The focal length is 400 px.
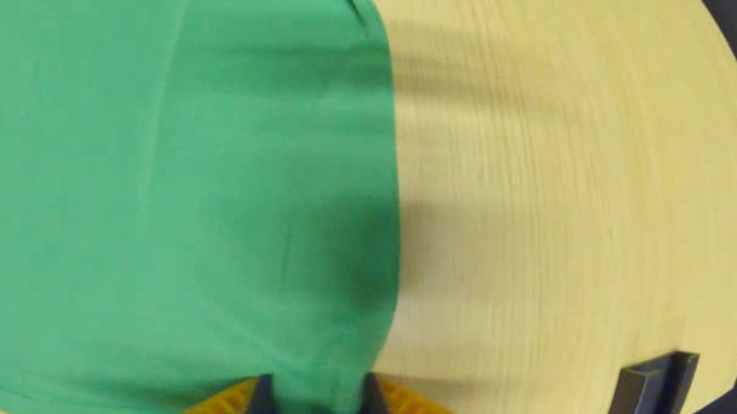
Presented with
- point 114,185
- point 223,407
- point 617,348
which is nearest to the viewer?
point 223,407

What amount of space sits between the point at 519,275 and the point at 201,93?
154mm

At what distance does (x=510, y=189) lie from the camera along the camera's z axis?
6.09 inches

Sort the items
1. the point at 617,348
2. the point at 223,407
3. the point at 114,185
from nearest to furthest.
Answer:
the point at 223,407 < the point at 114,185 < the point at 617,348

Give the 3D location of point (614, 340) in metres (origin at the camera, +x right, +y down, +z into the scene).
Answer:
(0.124, 0.071, 0.152)

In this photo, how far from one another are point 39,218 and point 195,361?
9.7cm

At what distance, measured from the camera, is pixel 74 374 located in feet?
0.377

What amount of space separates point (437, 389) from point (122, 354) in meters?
0.128

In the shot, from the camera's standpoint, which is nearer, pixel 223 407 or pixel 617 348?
pixel 223 407

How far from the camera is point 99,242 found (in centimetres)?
12.6

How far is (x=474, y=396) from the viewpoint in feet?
0.458

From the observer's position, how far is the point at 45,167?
0.124 meters

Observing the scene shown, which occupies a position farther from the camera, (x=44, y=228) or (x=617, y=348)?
(x=617, y=348)

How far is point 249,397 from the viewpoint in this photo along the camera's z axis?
0.115 meters

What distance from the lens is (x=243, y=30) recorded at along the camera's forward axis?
149 mm

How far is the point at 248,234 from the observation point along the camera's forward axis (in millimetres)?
136

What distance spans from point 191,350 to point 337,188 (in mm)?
90

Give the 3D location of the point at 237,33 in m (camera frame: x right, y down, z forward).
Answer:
(-0.055, -0.088, 0.148)

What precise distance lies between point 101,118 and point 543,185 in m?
0.193

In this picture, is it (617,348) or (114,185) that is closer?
(114,185)

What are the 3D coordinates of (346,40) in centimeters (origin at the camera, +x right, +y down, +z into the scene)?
(-0.7, -8.2, 15.5)

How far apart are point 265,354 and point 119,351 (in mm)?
61

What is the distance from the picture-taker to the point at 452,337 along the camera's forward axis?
0.142m
